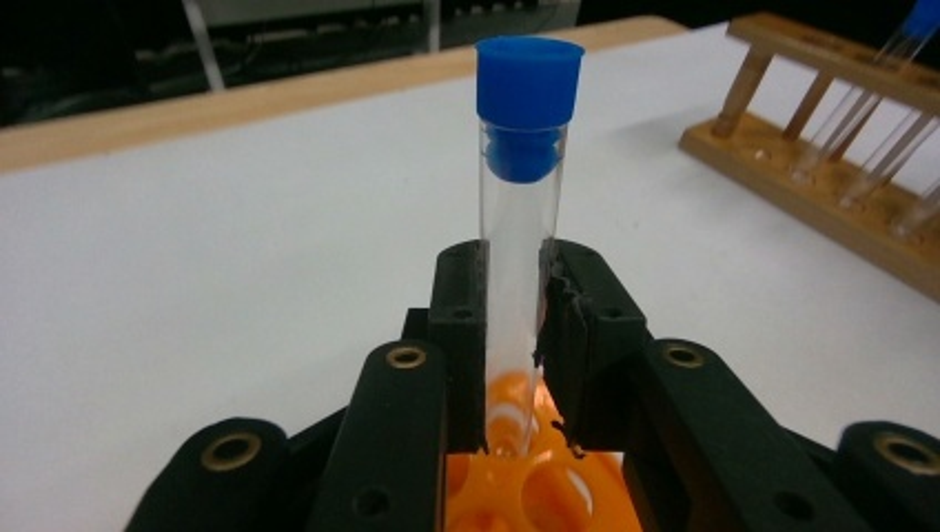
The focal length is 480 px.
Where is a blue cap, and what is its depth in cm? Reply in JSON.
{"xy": [526, 65], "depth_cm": 5.9}
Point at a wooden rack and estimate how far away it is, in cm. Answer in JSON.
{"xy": [752, 149], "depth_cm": 31.3}
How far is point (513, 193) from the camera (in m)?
0.071
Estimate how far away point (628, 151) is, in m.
0.330
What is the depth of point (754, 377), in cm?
20.7
